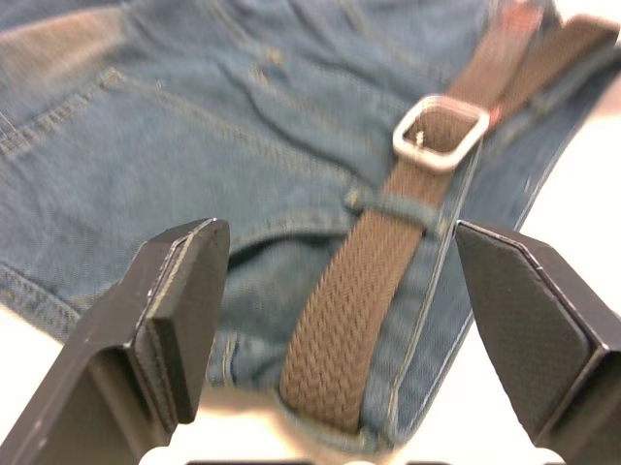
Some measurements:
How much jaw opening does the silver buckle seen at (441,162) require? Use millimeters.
Around 43 millimeters across.

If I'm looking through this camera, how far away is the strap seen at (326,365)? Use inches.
The camera is 6 inches from the strap seen at (326,365).

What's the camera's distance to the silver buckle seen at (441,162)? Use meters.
Approximately 0.21 meters.

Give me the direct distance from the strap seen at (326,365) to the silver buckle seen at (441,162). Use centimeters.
They're about 13 centimeters apart.

